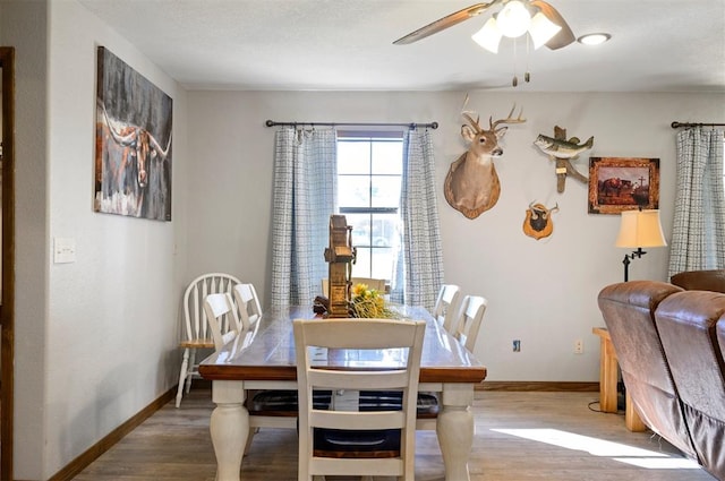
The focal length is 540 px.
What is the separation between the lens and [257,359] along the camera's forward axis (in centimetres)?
203

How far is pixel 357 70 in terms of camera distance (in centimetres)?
392

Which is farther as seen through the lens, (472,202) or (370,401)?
(472,202)

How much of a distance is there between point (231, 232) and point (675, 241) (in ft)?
11.7

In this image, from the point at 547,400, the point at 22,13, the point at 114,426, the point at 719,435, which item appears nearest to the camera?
the point at 719,435

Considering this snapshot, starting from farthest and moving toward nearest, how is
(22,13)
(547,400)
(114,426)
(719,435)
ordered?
1. (547,400)
2. (114,426)
3. (22,13)
4. (719,435)

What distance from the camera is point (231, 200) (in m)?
4.50

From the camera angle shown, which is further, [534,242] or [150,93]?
[534,242]

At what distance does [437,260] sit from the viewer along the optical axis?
170 inches

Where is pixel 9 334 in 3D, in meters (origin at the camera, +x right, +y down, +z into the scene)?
(-1.64, 0.44, 2.53)

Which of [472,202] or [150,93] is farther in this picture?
[472,202]

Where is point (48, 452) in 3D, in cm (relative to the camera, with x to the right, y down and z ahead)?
(-148, 100, 256)

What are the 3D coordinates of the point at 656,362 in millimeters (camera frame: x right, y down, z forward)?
(1345, 560, 2486)

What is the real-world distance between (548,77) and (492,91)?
50 centimetres

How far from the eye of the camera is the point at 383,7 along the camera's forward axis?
283 centimetres

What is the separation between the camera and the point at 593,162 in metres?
4.44

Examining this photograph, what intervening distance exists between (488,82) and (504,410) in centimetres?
246

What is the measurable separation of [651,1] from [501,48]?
3.00ft

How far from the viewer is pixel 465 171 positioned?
441 centimetres

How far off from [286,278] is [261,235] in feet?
1.58

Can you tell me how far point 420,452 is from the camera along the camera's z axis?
3.10 m

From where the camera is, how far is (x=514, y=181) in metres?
4.46

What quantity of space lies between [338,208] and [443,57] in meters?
1.47
